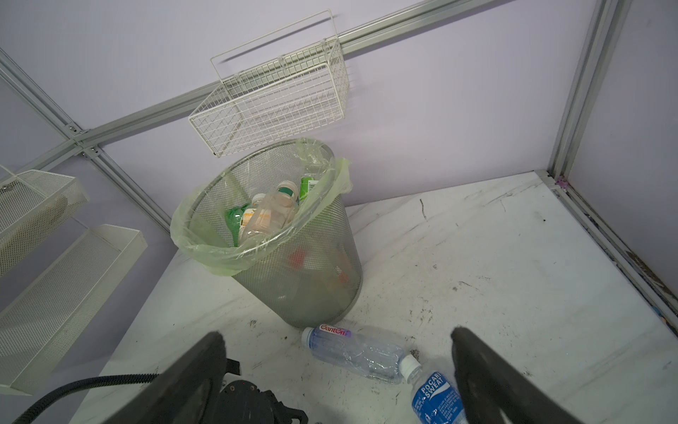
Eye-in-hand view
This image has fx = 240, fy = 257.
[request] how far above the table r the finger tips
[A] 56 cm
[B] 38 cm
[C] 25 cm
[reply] [B] 38 cm
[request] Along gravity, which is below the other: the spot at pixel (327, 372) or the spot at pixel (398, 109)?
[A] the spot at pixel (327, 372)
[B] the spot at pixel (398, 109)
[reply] [A] the spot at pixel (327, 372)
